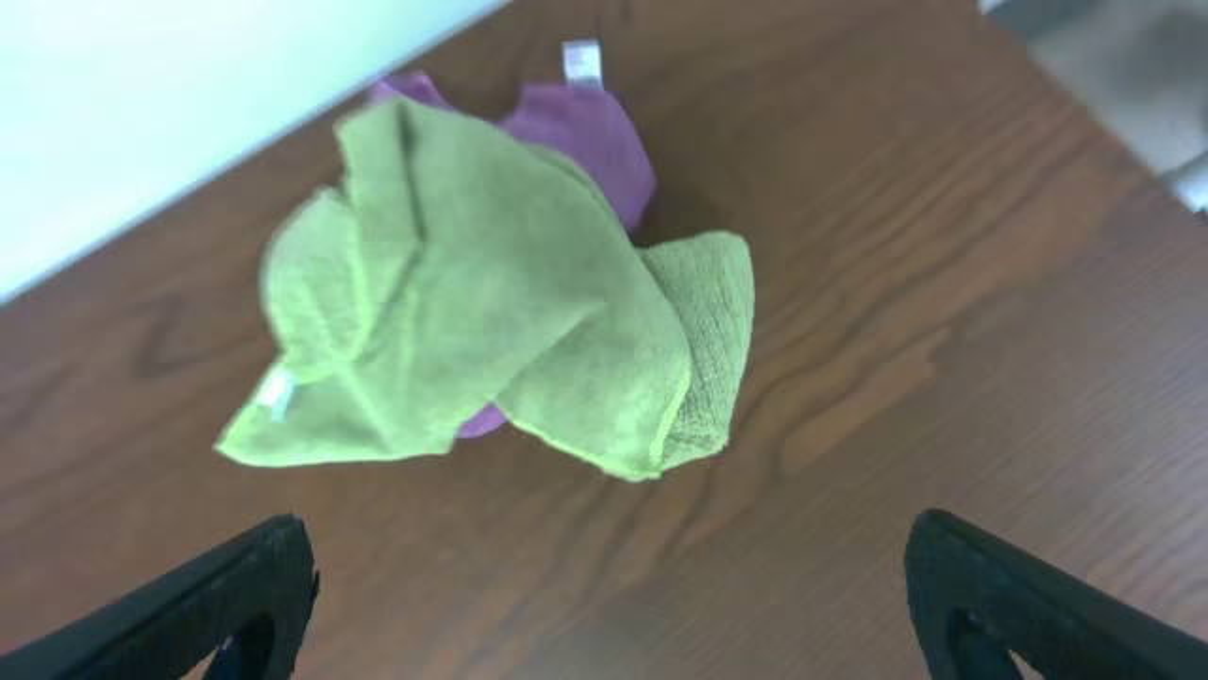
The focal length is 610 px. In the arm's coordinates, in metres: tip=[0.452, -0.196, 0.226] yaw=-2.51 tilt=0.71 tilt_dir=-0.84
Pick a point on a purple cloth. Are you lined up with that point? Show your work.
Purple cloth: pixel (587, 140)
Going straight down, the gripper lands at: (636, 529)
Gap right in the picture ≈ -0.026 m
Gap up in the picture ≈ 0.212 m
Picture right, in the arm's axes = (cos(yaw), sin(yaw)) = (cos(-2.51), sin(-2.51)) = (-0.807, -0.590)
Picture up, in the arm's axes = (-sin(yaw), cos(yaw)) = (0.590, -0.807)
Move = gap right × picture right + gap up × picture up = -0.026 × (-0.807, -0.590) + 0.212 × (0.590, -0.807) = (0.146, -0.156) m
Target = tip + move = (0.452, -0.196) + (0.146, -0.156) = (0.598, -0.352) m
Distance to move = √(0.146² + (-0.156)²) = 0.214 m
Lined up (within 0.02 m)? 0.214 ≥ 0.02, so no
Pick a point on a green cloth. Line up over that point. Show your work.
Green cloth: pixel (474, 305)
Going straight down, the gripper lands at: (636, 529)
Gap right in the picture ≈ -0.068 m
Gap up in the picture ≈ 0.094 m
Picture right, in the arm's axes = (cos(yaw), sin(yaw)) = (cos(-2.51), sin(-2.51)) = (-0.807, -0.590)
Picture up, in the arm's axes = (-sin(yaw), cos(yaw)) = (0.590, -0.807)
Move = gap right × picture right + gap up × picture up = -0.068 × (-0.807, -0.590) + 0.094 × (0.590, -0.807) = (0.110, -0.036) m
Target = tip + move = (0.452, -0.196) + (0.110, -0.036) = (0.562, -0.232) m
Distance to move = √(0.110² + (-0.036)²) = 0.116 m
Lined up to begin with (within 0.02 m)? 0.116 ≥ 0.02, so no
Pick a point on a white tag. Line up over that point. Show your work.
White tag: pixel (580, 63)
Going straight down, the gripper lands at: (636, 529)
Gap right in the picture ≈ -0.031 m
Gap up in the picture ≈ 0.261 m
Picture right, in the arm's axes = (cos(yaw), sin(yaw)) = (cos(-2.51), sin(-2.51)) = (-0.807, -0.590)
Picture up, in the arm's axes = (-sin(yaw), cos(yaw)) = (0.590, -0.807)
Move = gap right × picture right + gap up × picture up = -0.031 × (-0.807, -0.590) + 0.261 × (0.590, -0.807) = (0.179, -0.192) m
Target = tip + move = (0.452, -0.196) + (0.179, -0.192) = (0.631, -0.388) m
Distance to move = √(0.179² + (-0.192)²) = 0.262 m
Lined up to begin with (within 0.02 m)? 0.262 ≥ 0.02, so no
